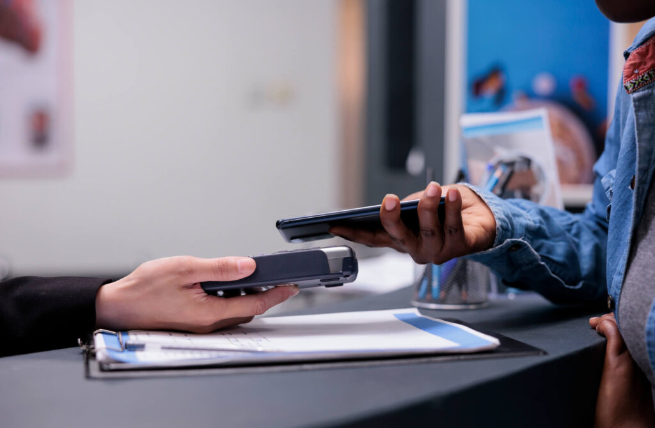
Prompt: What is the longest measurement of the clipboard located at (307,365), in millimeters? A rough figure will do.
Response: 313 millimetres

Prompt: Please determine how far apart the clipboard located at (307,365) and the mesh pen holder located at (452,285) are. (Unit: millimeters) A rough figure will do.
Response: 322 millimetres

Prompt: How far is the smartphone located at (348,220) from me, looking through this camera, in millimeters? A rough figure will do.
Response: 765 millimetres

